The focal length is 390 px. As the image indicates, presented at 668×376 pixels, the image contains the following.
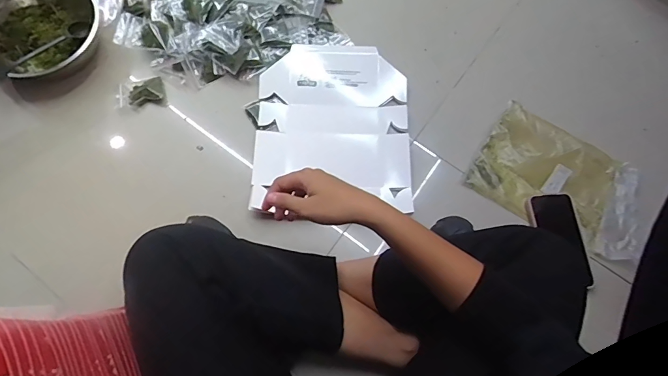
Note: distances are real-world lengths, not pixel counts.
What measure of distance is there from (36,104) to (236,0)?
0.446 meters

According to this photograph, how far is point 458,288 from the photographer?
1.357ft

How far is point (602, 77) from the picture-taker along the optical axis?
101.9 centimetres

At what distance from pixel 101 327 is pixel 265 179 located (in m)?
0.339

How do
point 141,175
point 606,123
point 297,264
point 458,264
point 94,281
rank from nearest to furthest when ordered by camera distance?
1. point 458,264
2. point 297,264
3. point 94,281
4. point 141,175
5. point 606,123

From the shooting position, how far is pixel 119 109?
746mm

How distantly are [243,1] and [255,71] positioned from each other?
152mm

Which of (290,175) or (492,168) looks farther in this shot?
(492,168)

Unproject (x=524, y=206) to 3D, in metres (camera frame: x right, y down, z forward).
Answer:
(0.347, 0.034, 0.708)

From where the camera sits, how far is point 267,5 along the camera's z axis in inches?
31.55

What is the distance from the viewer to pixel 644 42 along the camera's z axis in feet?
2.909

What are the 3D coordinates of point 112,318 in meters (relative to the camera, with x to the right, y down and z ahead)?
(-0.269, 0.159, 0.474)

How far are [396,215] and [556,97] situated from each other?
1.002 m

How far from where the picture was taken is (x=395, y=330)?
0.552 m

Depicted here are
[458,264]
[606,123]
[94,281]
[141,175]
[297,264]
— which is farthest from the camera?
[606,123]

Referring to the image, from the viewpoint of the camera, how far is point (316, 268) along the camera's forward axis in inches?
21.54

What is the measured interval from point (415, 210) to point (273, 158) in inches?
10.85

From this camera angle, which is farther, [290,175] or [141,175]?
[141,175]

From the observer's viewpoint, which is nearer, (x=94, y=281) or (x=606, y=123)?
(x=94, y=281)

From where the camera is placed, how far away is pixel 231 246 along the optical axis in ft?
1.649

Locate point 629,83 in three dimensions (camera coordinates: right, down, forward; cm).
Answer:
(73.7, -25.9, 97.1)

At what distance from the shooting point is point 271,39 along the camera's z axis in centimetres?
81.3

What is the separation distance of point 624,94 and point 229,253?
3.552ft
